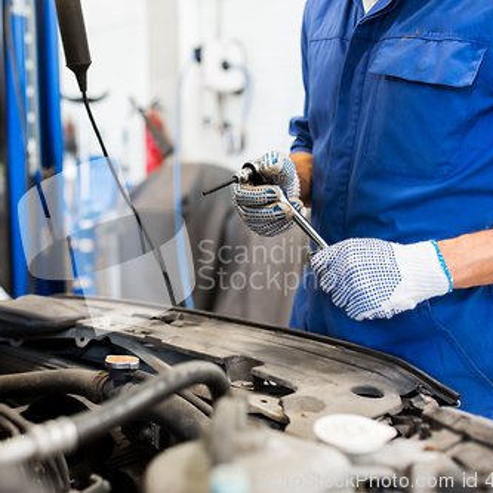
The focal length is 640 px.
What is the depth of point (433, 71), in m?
0.792
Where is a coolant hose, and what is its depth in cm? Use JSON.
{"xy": [89, 390], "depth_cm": 66.9}
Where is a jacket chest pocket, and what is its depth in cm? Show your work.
Location: (421, 105)
Edges: (400, 175), (438, 42)
Apparent span = sqrt((438 - 400)^2 + (175 - 42)^2) = 138 px
True span ≈ 17.7 cm
Depth = focal length * true span / apparent span = 640 * 17.7 / 138 = 82.1 cm
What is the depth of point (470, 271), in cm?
75.1
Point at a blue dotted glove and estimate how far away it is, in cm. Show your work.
Location: (381, 276)
Edges: (314, 273), (449, 276)
Apparent span = sqrt((449 - 314)^2 + (276 - 273)^2) = 135 px
True span ≈ 15.9 cm
Depth = focal length * true span / apparent span = 640 * 15.9 / 135 = 75.4 cm
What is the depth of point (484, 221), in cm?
81.4
